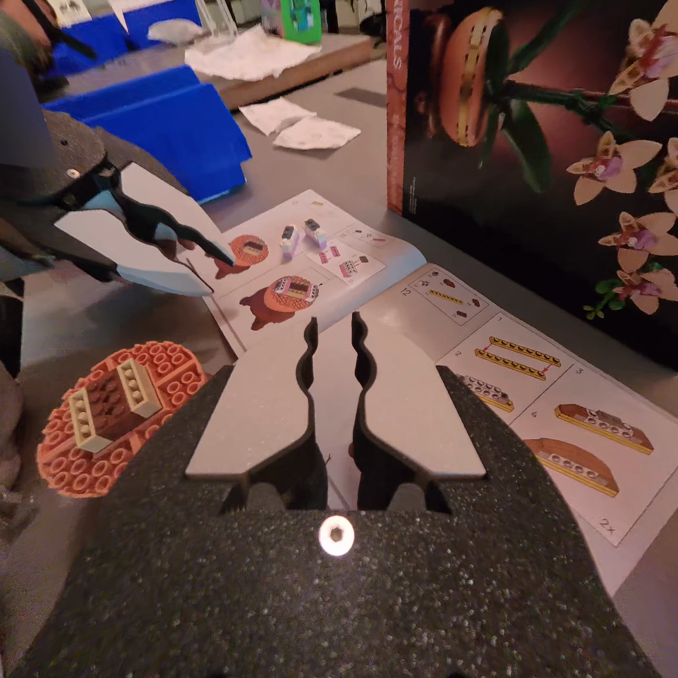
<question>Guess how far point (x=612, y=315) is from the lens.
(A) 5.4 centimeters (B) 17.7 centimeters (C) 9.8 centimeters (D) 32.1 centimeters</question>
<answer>B</answer>
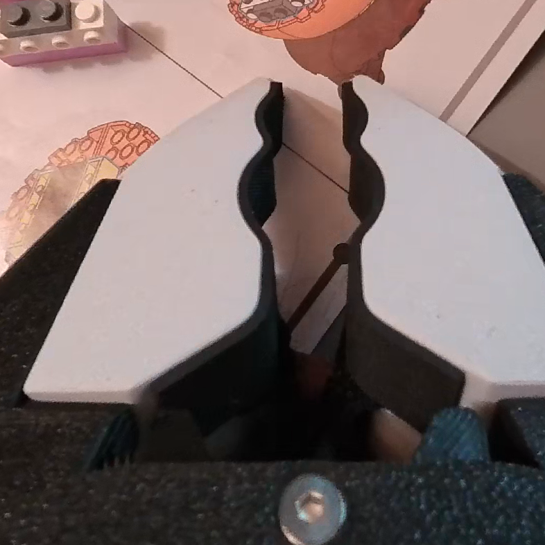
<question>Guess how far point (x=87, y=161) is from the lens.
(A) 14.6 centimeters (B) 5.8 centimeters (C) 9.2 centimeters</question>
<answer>A</answer>
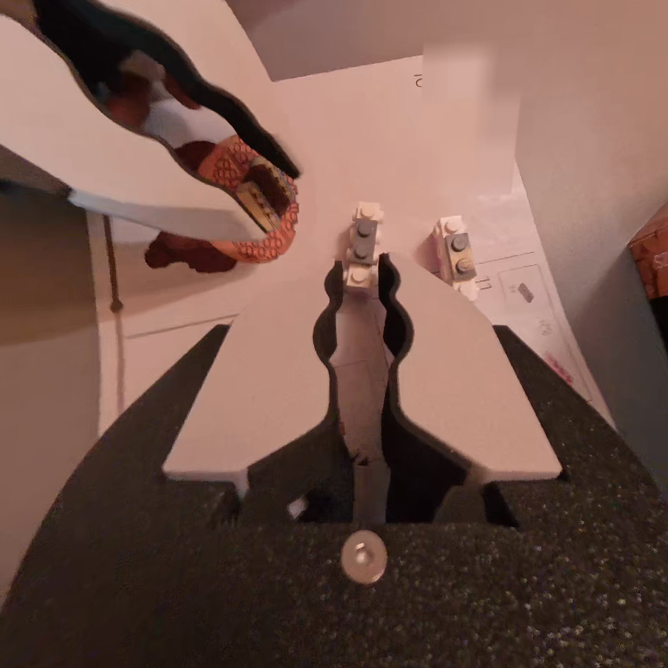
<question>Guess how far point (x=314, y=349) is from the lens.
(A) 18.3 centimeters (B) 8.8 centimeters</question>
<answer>B</answer>
